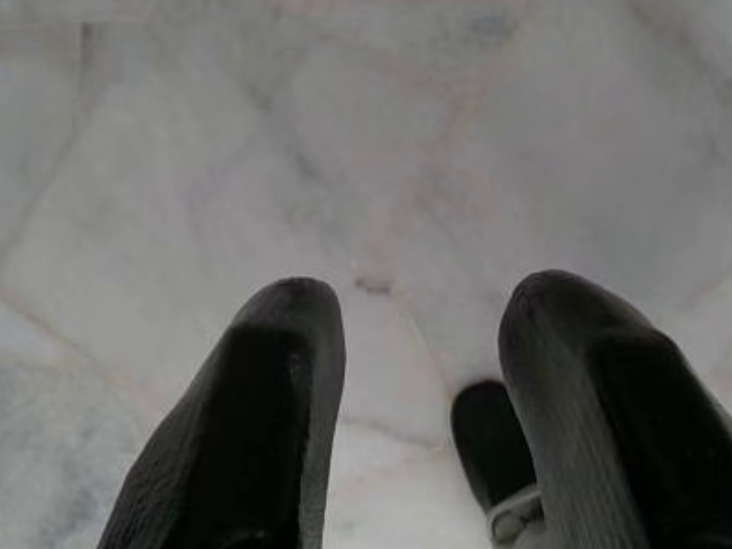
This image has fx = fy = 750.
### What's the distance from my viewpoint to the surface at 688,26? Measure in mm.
659

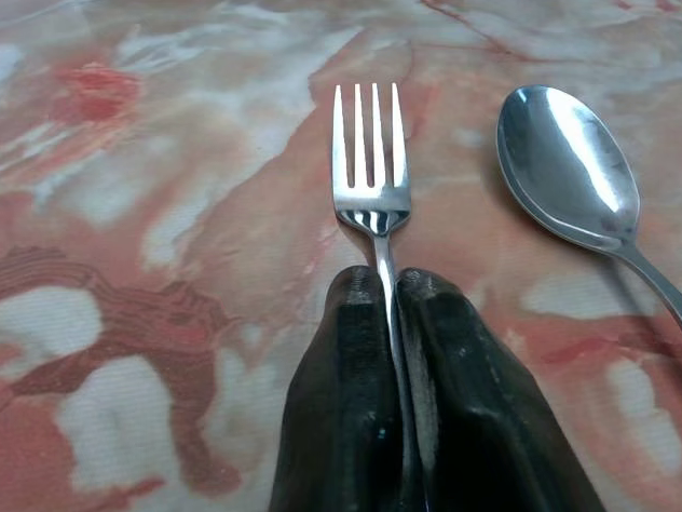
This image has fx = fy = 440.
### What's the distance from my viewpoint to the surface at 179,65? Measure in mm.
184

